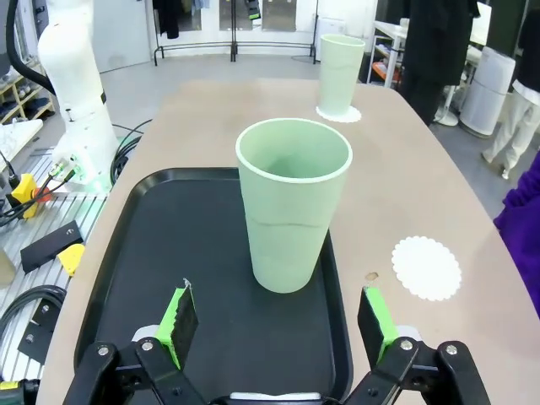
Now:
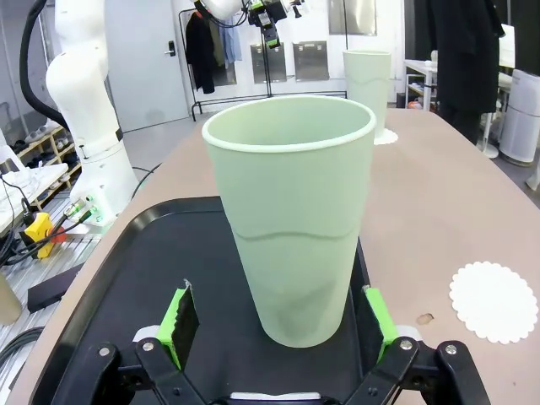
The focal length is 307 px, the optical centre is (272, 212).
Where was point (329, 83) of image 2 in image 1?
[295, 35]
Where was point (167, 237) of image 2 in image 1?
[167, 204]
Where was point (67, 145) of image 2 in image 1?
[28, 93]
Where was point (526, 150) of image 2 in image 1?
[486, 123]
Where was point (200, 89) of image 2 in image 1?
[164, 34]
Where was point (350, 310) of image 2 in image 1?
[318, 267]
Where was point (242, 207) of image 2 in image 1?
[263, 208]
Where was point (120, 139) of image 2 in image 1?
[104, 102]
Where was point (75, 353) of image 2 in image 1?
[103, 309]
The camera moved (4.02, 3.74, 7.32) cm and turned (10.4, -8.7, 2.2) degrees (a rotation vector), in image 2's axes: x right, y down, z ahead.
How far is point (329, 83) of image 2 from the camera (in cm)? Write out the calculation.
Same point in image 1: (295, 35)
Lens distortion: too large to triangulate
Depth by eye ≈ 368.4 cm
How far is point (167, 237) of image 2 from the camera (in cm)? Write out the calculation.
Same point in image 1: (167, 204)
Lens distortion: small
Corrected for the turn = (167, 204) rotated by (-10.4, 8.7, -2.2) degrees = (217, 263)
Shift in x = 217 − 167 = 50 px
Pixels from centre = 217 − 272 = -55 px
Depth = (focal length × move right − pixels from centre × move ahead) / shift = (307 × 4.02 − (-55) × 7.32) / 50 = (1234.14 − (-402.6)) / 50 = 1636.74 / 50 = 32.7 cm
